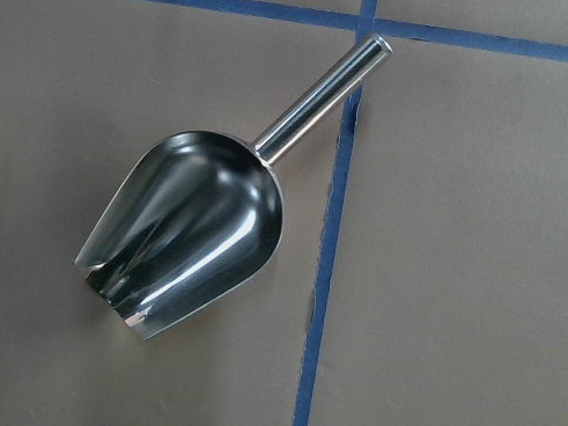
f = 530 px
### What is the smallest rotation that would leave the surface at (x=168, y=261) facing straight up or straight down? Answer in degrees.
8

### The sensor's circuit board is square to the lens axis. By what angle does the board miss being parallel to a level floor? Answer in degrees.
6

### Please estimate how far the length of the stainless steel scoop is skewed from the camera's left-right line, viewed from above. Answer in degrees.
46

